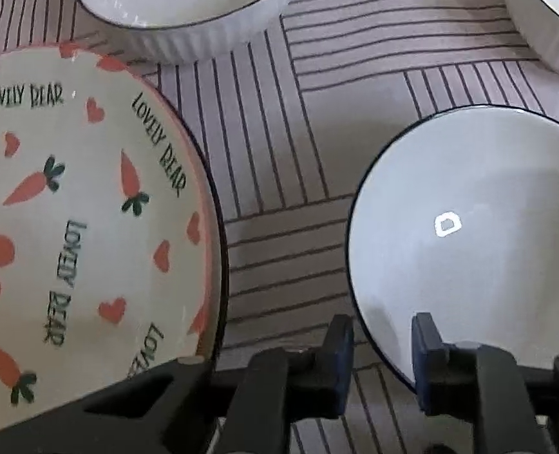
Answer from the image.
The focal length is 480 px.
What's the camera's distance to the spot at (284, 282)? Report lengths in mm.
206
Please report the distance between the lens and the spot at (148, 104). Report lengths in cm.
18.3
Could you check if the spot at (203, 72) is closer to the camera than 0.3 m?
yes
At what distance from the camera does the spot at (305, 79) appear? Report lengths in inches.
9.5
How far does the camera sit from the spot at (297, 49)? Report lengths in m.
0.247
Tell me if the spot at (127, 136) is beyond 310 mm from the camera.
no
